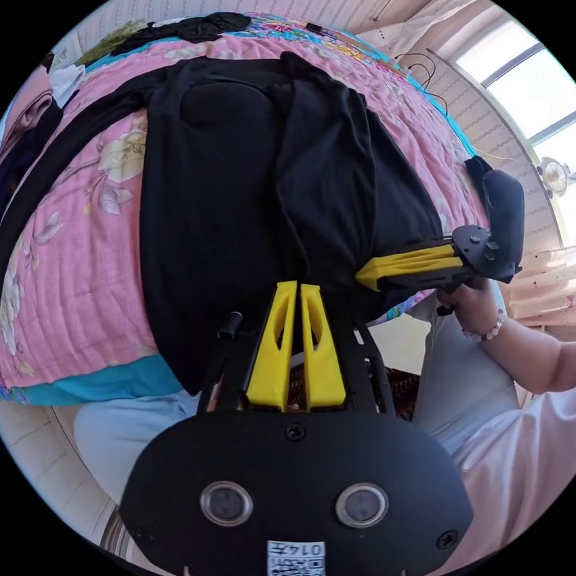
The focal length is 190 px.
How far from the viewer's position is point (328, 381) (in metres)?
0.066

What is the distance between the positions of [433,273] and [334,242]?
0.340ft

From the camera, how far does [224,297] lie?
16.6 cm

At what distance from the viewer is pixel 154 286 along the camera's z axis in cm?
14.5

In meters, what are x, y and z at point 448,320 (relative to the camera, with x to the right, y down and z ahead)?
(0.289, 0.062, 0.267)

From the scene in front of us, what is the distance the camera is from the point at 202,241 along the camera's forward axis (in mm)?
159

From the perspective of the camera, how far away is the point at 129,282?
13.9 cm

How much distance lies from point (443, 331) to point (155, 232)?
1.415 feet

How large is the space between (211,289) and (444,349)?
13.80 inches

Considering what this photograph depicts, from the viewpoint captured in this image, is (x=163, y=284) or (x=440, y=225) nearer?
(x=163, y=284)

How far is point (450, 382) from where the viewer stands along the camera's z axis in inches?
7.78

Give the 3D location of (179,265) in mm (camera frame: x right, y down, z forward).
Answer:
(-96, -19, 153)

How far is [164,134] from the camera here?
148mm

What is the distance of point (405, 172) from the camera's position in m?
0.232

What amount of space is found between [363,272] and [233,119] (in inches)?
9.49

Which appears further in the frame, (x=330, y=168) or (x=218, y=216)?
(x=330, y=168)

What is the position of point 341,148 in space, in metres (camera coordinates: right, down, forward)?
(0.068, -0.186, 0.208)

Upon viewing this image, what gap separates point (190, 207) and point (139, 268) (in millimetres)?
73

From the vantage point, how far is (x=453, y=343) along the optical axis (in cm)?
23.4

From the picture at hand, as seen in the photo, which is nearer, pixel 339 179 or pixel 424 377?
pixel 339 179

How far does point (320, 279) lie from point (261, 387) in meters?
0.140

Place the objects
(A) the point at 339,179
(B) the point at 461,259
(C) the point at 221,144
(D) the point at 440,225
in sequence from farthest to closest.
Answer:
(D) the point at 440,225
(A) the point at 339,179
(C) the point at 221,144
(B) the point at 461,259

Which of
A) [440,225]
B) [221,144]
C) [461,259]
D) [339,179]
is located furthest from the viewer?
[440,225]
